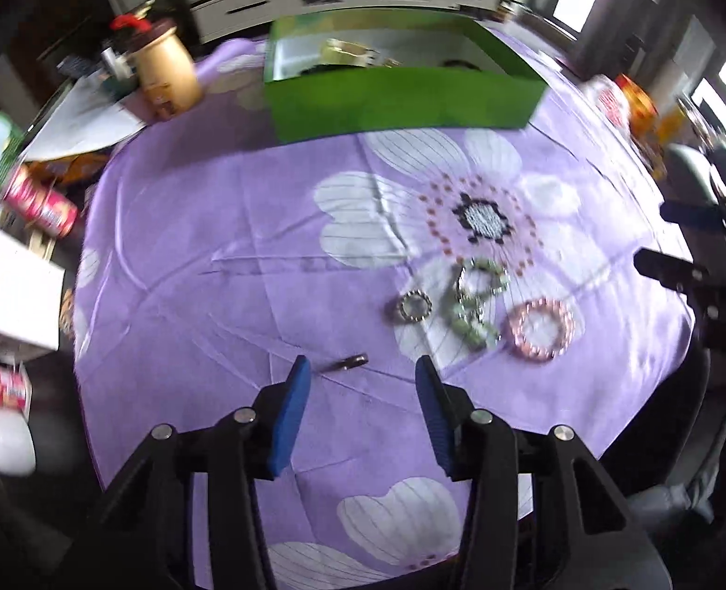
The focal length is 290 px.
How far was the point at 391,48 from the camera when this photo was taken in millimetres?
299

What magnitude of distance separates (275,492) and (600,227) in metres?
0.376

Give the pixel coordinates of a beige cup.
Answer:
(165,76)

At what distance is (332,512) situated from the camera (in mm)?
151

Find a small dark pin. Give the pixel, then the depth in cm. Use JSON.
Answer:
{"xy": [350, 363], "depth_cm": 18.0}

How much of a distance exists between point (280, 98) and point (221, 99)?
0.531ft

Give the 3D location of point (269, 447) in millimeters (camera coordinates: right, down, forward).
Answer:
(-24, 40, 64)

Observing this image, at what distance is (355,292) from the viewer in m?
0.196

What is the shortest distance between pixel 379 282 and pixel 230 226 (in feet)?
0.417

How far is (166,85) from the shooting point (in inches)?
8.41

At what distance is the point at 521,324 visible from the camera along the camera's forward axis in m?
0.191

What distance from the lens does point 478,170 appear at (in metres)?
0.232

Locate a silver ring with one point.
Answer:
(411, 306)

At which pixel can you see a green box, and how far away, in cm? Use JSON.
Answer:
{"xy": [399, 102], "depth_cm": 21.2}

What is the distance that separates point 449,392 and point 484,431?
0.83 inches

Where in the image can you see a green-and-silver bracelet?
(474, 303)

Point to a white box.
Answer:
(18, 296)

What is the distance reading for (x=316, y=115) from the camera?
0.697 ft

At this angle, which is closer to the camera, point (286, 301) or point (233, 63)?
point (286, 301)

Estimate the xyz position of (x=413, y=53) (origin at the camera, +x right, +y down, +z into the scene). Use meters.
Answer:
(0.071, -0.339, 0.296)

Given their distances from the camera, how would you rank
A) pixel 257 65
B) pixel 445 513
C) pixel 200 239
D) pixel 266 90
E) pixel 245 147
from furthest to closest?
1. pixel 257 65
2. pixel 245 147
3. pixel 200 239
4. pixel 266 90
5. pixel 445 513

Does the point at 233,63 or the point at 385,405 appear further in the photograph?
the point at 233,63

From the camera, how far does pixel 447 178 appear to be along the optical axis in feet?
0.748
